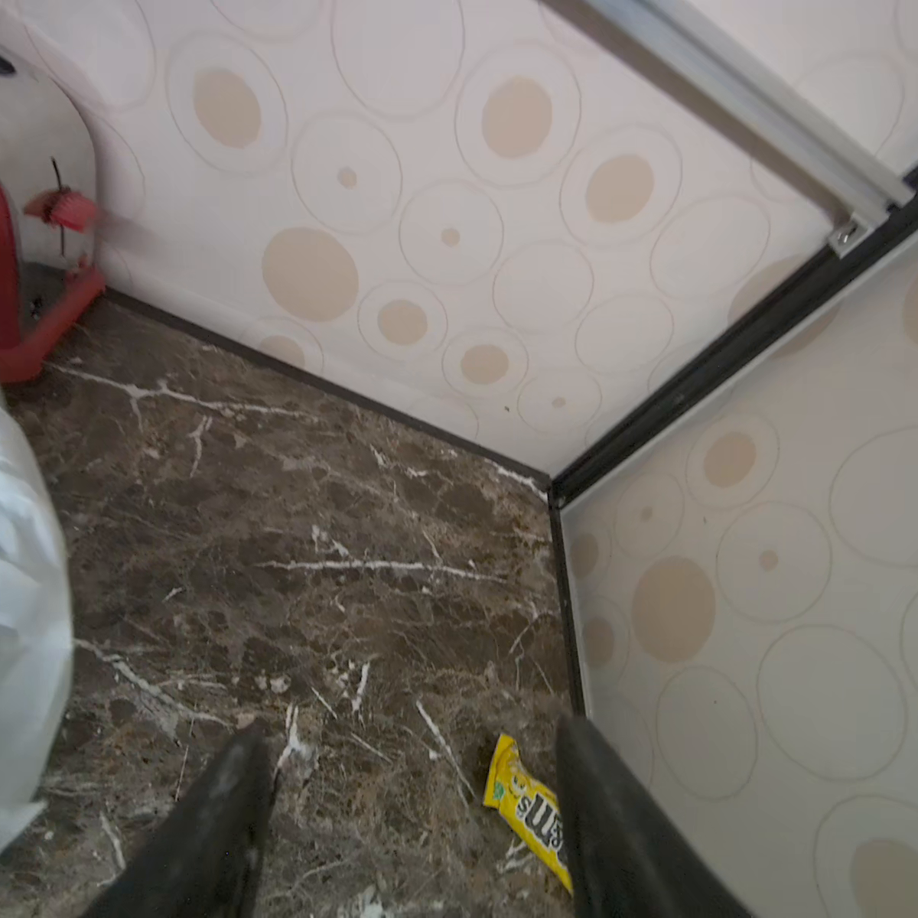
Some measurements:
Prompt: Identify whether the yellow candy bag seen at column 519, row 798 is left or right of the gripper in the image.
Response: Right

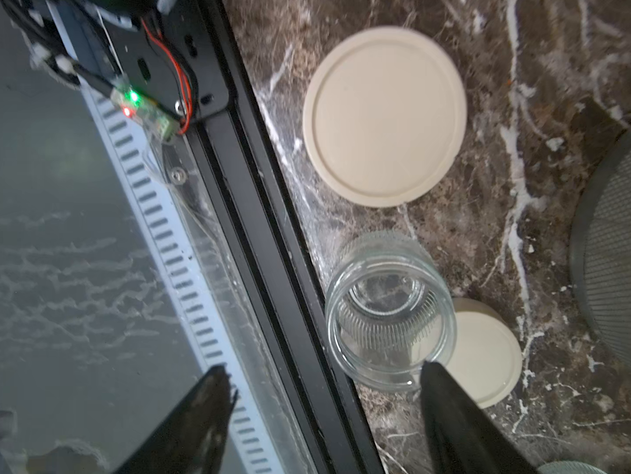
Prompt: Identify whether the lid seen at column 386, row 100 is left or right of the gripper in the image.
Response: Right

